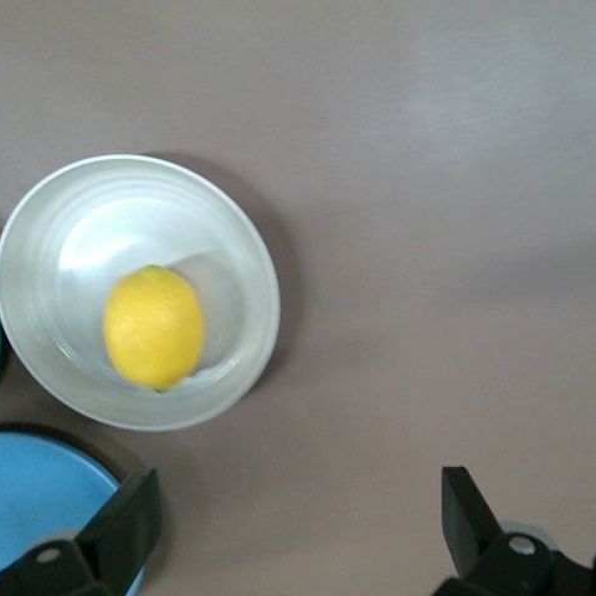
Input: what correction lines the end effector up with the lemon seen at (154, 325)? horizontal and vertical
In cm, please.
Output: 9.6 cm to the left and 2.9 cm up
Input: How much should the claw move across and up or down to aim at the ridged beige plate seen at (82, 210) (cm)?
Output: 15.8 cm to the left and 10.1 cm up
